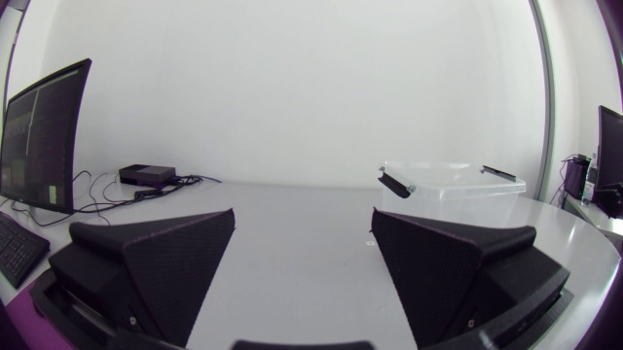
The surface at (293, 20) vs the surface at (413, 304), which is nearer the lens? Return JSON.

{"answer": "surface at (413, 304)"}

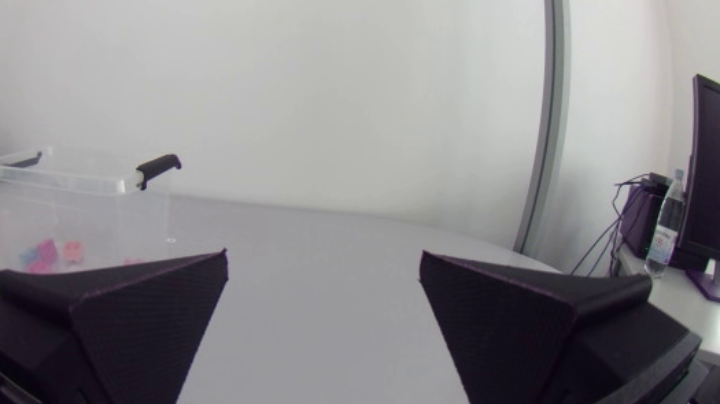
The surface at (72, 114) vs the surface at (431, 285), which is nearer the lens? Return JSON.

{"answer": "surface at (431, 285)"}

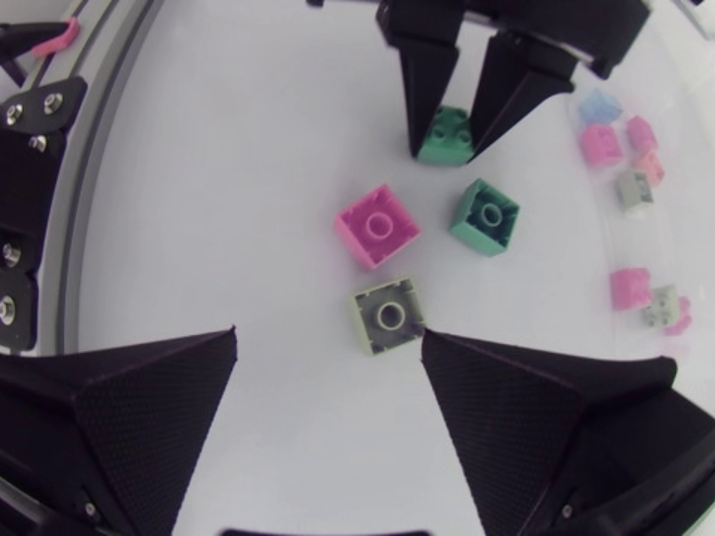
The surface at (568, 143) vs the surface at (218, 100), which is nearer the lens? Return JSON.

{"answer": "surface at (218, 100)"}

